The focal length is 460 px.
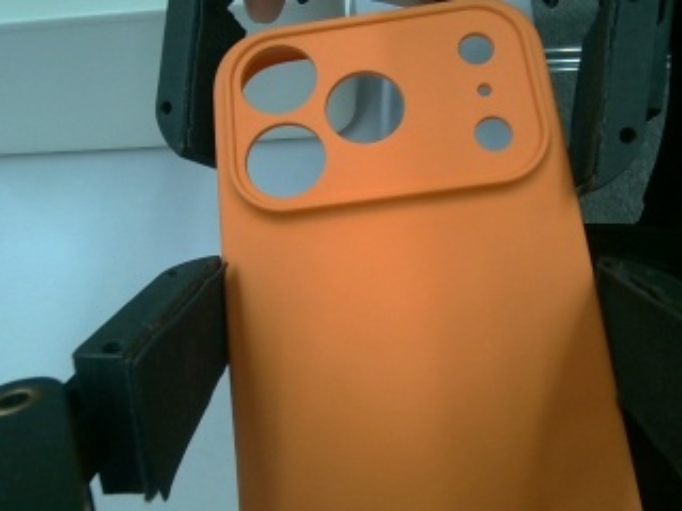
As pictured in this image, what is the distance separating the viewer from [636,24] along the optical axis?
0.290 feet

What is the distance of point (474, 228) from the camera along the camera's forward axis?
87mm

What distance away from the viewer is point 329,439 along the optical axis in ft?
0.268

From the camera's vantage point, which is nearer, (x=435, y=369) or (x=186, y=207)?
(x=435, y=369)

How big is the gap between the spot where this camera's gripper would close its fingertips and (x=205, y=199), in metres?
0.187

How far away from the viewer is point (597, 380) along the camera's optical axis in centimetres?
8.0

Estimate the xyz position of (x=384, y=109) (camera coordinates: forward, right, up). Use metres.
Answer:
(0.279, 0.027, 0.088)

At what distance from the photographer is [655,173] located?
1.373 ft

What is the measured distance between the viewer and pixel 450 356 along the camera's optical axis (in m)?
0.082

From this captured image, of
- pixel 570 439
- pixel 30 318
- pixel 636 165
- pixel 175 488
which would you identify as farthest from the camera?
pixel 636 165

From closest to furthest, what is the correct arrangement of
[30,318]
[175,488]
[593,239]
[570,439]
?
[570,439], [175,488], [30,318], [593,239]

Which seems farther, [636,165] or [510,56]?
[636,165]

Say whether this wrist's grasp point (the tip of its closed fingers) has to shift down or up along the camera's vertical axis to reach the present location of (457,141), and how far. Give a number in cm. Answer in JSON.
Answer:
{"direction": "up", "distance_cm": 3.0}

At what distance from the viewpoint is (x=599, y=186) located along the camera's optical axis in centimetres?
8.8

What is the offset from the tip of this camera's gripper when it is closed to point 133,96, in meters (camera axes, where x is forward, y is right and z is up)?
(0.137, -0.125, 0.092)

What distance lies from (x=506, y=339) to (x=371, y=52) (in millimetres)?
63

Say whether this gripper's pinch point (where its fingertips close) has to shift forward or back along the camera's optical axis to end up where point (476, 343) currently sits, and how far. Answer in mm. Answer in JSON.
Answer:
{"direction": "back", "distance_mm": 30}

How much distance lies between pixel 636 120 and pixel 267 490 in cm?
9.9

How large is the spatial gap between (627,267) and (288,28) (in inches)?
3.20

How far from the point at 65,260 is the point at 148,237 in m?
0.049

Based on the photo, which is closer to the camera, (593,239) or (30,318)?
(30,318)

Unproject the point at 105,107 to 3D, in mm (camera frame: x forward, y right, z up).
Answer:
(258, -129, 82)

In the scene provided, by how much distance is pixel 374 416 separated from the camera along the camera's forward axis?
82 millimetres

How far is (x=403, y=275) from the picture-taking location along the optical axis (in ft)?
0.284

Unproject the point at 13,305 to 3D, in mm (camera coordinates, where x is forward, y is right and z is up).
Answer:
(256, -178, -27)

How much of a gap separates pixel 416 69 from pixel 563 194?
3.9 centimetres
